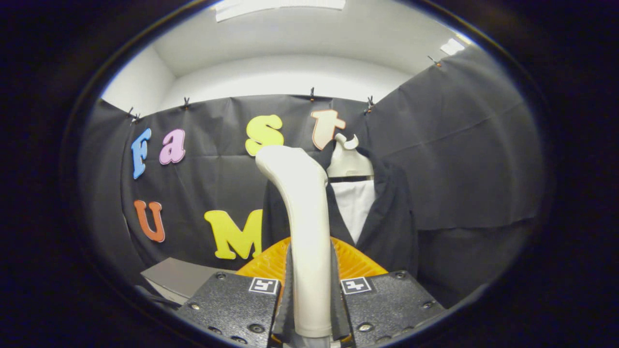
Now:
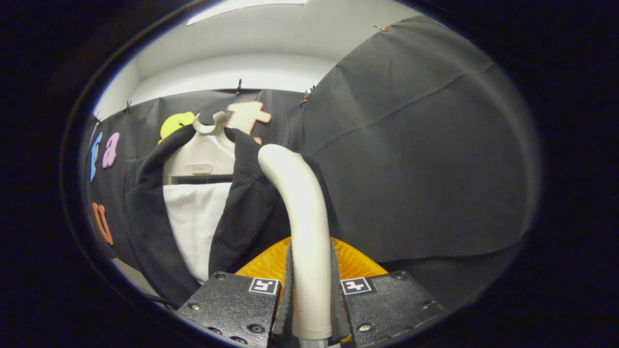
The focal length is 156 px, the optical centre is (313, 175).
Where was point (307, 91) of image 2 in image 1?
[370, 101]
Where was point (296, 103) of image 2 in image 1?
[360, 111]
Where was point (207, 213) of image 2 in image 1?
[361, 199]
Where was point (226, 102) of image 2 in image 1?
[305, 108]
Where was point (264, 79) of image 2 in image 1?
[331, 88]
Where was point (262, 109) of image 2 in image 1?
[337, 117]
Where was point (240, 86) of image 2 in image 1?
[312, 93]
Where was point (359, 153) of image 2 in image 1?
[418, 162]
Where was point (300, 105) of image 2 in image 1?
[364, 113]
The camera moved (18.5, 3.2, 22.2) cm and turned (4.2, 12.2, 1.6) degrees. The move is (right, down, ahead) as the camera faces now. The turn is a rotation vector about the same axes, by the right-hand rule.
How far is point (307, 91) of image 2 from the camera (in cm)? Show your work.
Match in image 1: (370, 101)
Lens distortion: too large to triangulate
Depth: about 75.9 cm
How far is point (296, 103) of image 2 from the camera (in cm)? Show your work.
Match in image 1: (360, 111)
Lens distortion: too large to triangulate
Depth: about 74.1 cm
